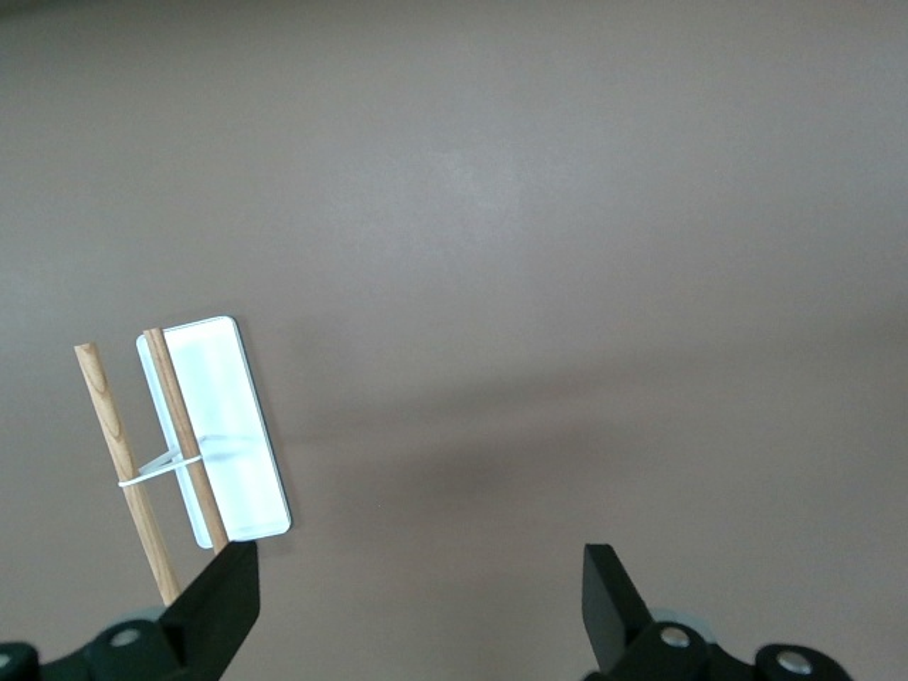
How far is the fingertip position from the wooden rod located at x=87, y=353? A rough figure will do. 16 inches
